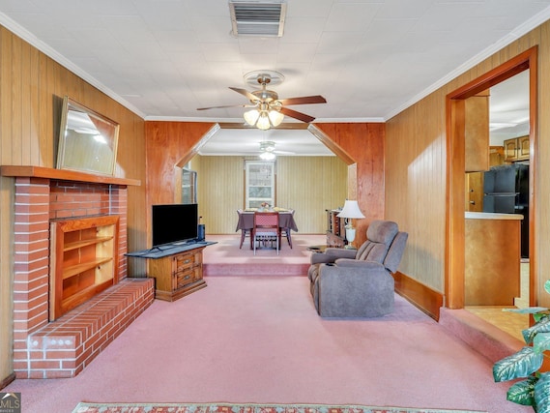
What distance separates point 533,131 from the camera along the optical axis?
2054 millimetres

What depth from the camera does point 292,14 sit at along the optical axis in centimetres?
194

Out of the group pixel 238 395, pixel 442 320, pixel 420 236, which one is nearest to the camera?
pixel 238 395

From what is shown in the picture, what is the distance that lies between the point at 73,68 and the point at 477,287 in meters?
4.52

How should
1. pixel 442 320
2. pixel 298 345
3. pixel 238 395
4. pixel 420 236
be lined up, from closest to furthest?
pixel 238 395 < pixel 298 345 < pixel 442 320 < pixel 420 236

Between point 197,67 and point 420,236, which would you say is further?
point 420,236

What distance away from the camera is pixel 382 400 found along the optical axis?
6.07 ft

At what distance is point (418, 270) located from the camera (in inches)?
142

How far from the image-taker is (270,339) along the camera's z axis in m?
2.63

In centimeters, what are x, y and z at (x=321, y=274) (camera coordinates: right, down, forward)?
(48, 70, 310)

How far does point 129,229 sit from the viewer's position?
397 centimetres

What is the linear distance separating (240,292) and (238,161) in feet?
18.1

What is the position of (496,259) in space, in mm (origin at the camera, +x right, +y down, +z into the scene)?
(2337, 562, 3202)

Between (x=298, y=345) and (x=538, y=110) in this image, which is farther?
(x=298, y=345)

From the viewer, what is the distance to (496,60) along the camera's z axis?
7.90 ft

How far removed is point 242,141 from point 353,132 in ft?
9.71

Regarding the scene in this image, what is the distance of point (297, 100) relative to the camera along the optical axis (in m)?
2.62

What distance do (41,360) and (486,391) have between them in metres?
3.03

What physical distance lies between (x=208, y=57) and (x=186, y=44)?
0.25m

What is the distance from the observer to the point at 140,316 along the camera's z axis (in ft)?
10.2

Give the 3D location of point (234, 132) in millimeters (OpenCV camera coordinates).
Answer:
(-805, -1450, 5867)

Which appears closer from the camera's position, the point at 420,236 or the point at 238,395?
the point at 238,395

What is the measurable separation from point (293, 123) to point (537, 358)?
3.88m
